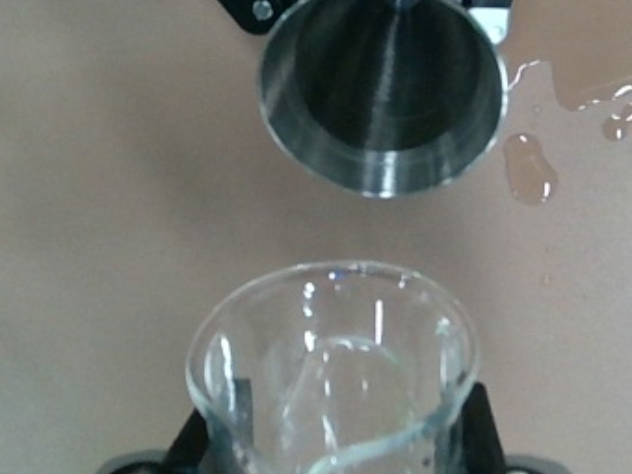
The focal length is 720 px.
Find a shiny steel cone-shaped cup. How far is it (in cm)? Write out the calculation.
Position in the image: (383, 88)
Edges: (271, 29), (491, 139)
Span in the image = sqrt((491 - 271)^2 + (139 - 29)^2) = 246 px
True span ≈ 4.7 cm
Distance = focal length * true span / span in the image = 720 * 4.7 / 246 = 13.8 cm
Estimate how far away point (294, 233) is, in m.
0.296
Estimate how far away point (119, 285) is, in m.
0.309
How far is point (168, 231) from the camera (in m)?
0.298
